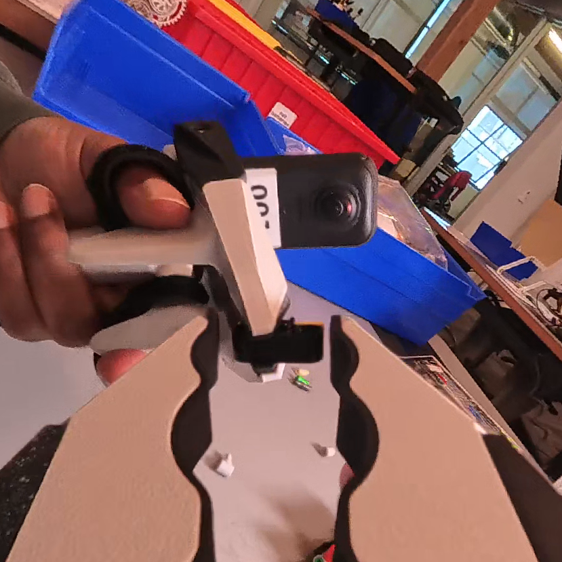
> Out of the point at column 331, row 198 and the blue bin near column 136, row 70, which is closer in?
the point at column 331, row 198
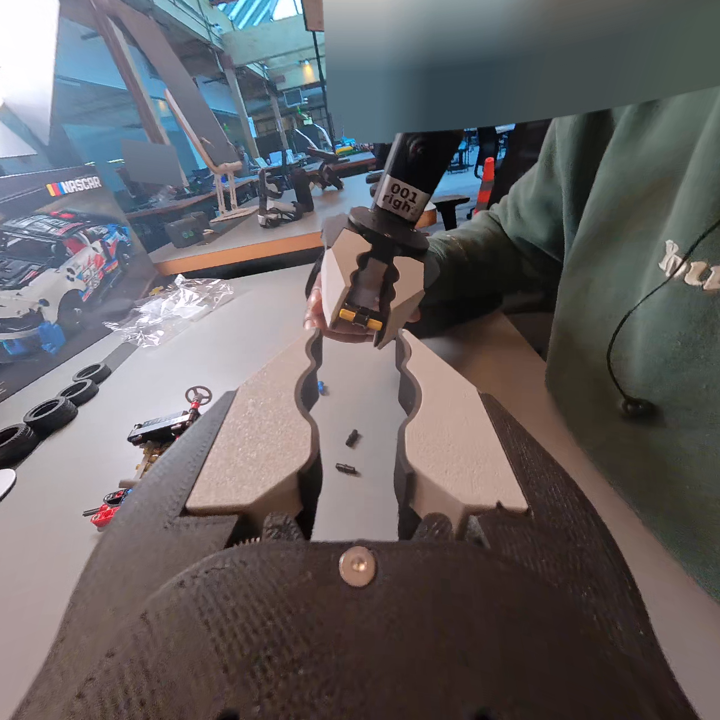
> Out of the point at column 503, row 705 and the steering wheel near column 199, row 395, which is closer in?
the point at column 503, row 705
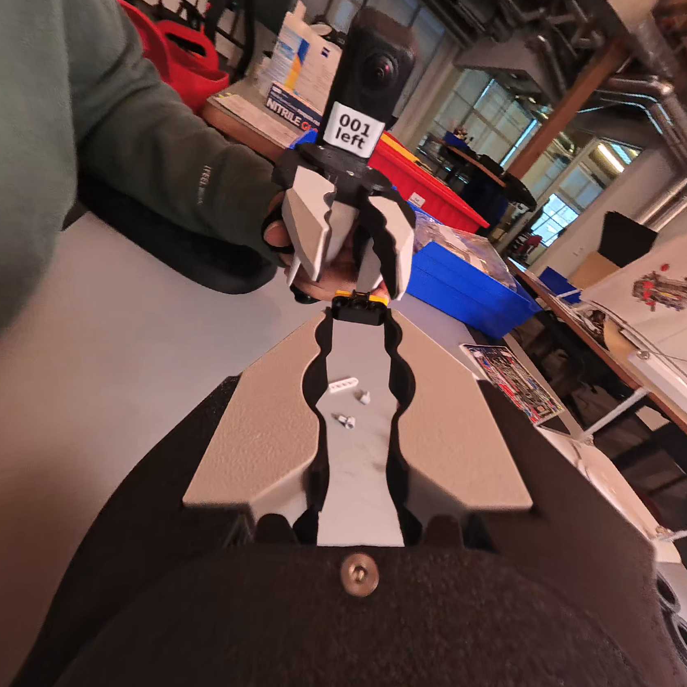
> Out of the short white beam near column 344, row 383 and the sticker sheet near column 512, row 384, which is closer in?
the short white beam
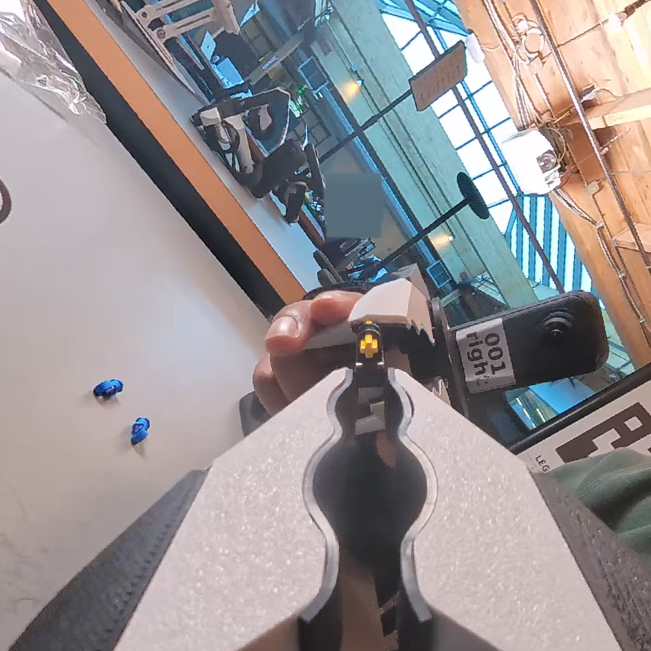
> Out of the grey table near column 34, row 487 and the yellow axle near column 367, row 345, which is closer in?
the yellow axle
